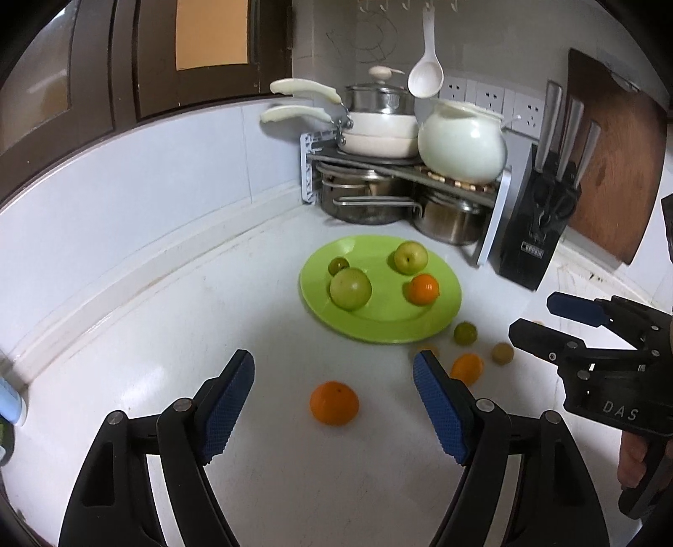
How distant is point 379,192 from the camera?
1.477ft

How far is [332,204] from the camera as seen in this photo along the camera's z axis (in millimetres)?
502

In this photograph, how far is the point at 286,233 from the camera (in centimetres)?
47.9

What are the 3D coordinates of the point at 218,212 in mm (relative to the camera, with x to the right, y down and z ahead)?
(-212, -135, 432)

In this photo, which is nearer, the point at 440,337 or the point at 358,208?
the point at 440,337

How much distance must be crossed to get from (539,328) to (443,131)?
1.053ft

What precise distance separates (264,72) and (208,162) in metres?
0.258

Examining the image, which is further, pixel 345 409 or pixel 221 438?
pixel 345 409

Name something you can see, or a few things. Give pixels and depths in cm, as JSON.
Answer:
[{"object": "loose orange", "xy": [334, 403], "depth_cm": 20.0}, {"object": "green plate", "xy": [441, 312], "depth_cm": 30.4}, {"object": "knife block", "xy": [534, 236], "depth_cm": 31.9}, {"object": "white counter", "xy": [139, 370], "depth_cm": 24.0}, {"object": "pot rack", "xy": [404, 173], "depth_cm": 38.6}]

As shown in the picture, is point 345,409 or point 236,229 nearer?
point 345,409

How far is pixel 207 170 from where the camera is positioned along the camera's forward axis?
1.227ft

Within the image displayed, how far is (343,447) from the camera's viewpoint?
0.648ft

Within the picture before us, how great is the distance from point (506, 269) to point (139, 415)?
562mm

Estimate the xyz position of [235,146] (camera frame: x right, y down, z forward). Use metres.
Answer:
(-0.177, -0.251, 0.394)

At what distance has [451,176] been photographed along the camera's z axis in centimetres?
35.0

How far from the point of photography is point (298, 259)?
1.353 feet

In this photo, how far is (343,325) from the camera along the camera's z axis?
0.932 ft

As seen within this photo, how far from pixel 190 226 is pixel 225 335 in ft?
0.745
